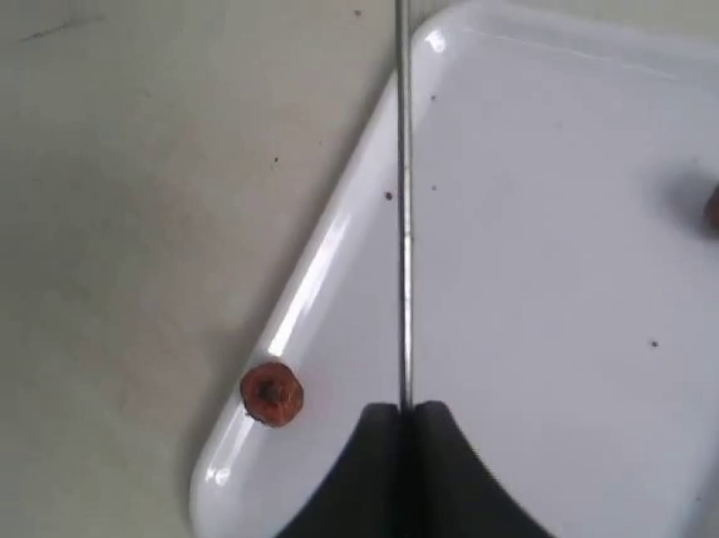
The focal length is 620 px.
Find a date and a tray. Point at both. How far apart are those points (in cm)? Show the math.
Date: at (274, 395), depth ≈ 25.1 cm
Tray: at (565, 375), depth ≈ 22.8 cm
Gap across the image ≈ 11.2 cm
Depth gap = 25.1 - 22.8 = 2.3 cm
Distance = √(gap across the image² + depth gap²) = √(11.2² + 2.3²) = 11.4 cm
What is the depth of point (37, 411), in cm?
31.2
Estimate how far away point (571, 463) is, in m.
0.22
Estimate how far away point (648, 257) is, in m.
0.23
